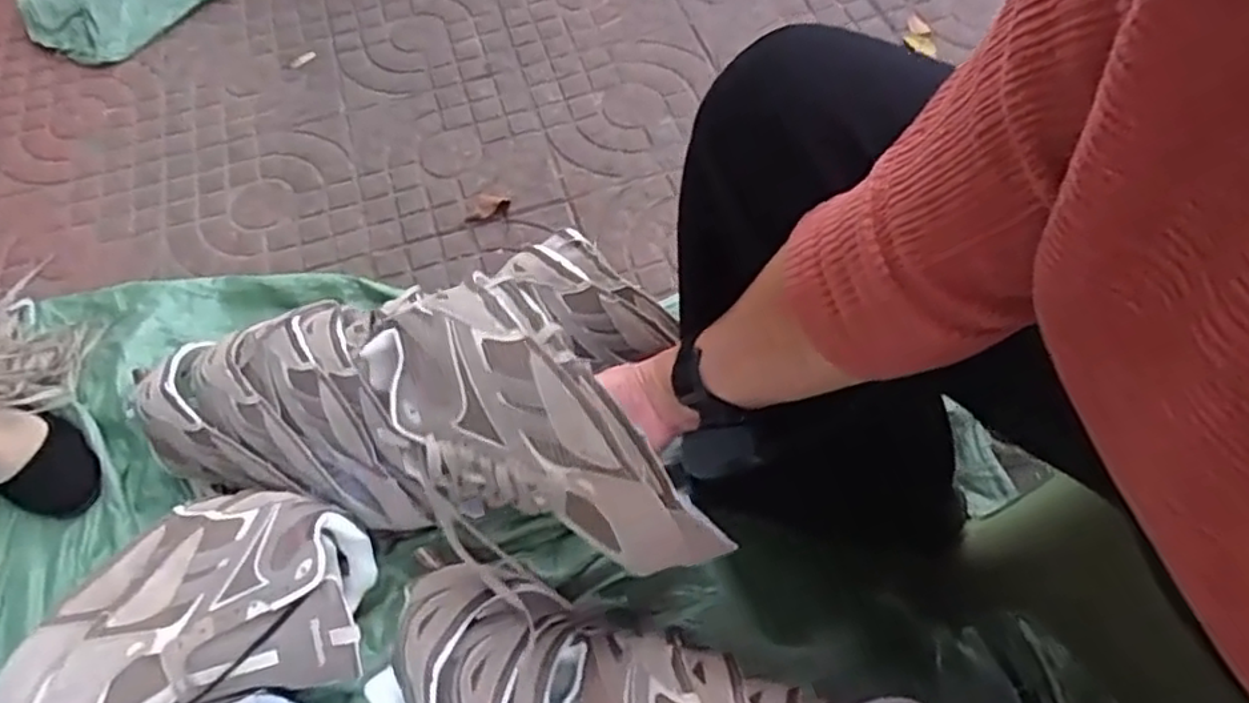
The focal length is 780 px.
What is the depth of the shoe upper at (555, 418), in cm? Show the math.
Edge pixels: (421, 297), (643, 576)
True size ≈ 23.5 cm
Size in the image = √((643 − 421)² + (576 − 297)²) = 357 px
Distance = focal length × true size ÷ size in the image = 780 × 23.5 ÷ 357 = 51.3 cm
